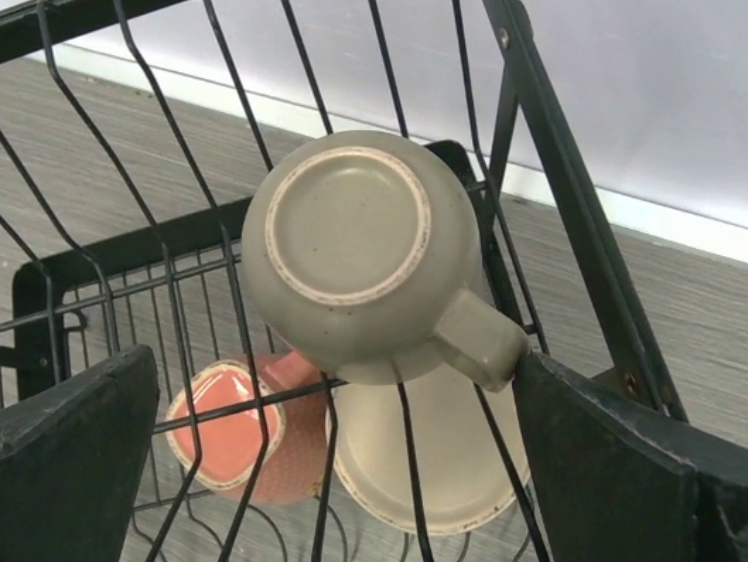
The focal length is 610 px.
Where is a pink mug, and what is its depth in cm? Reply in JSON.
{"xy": [231, 433], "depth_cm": 25.9}
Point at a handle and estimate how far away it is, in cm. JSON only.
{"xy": [480, 337], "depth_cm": 13.8}
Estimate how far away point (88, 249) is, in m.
0.380
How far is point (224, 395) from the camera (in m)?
0.264
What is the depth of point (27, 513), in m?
0.088
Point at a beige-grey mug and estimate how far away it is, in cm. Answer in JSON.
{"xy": [359, 235], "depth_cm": 13.6}
